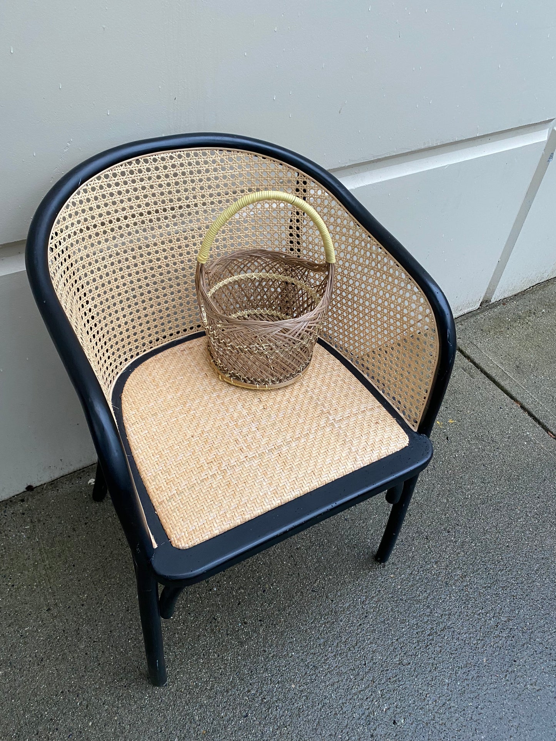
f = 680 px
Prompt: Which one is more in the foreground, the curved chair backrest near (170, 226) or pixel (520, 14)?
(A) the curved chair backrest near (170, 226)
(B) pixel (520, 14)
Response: A

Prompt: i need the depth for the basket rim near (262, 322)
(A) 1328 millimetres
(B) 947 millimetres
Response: B

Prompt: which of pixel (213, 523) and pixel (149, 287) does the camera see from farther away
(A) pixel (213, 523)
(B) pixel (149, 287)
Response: B

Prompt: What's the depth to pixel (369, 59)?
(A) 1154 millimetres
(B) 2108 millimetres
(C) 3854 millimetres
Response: A

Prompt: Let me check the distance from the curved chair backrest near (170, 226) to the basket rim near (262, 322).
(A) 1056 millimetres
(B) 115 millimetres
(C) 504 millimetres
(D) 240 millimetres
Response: D

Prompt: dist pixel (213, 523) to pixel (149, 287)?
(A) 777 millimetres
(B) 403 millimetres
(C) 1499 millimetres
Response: B

